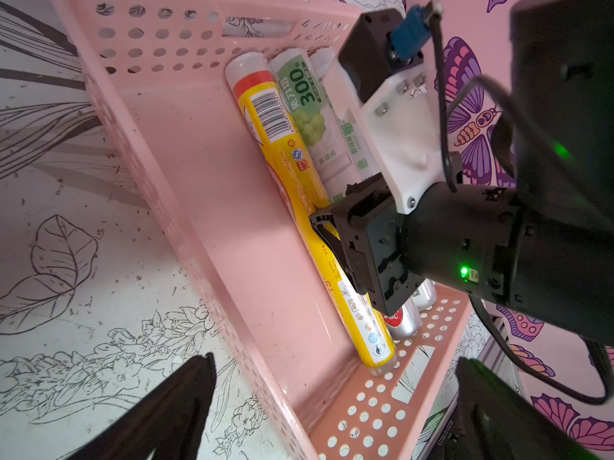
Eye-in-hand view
For the TCP to aim directly at the long yellow plastic-wrap roll @ (250, 79), the required in-plane correction is 7cm left and 9cm up.
Before approaching the shallow pink perforated plastic basket @ (162, 102), the arm must first move 13cm left and 8cm up.
Depth-wise, along the approach, the long yellow plastic-wrap roll @ (250, 79) lies in front of the fingers by 18cm.
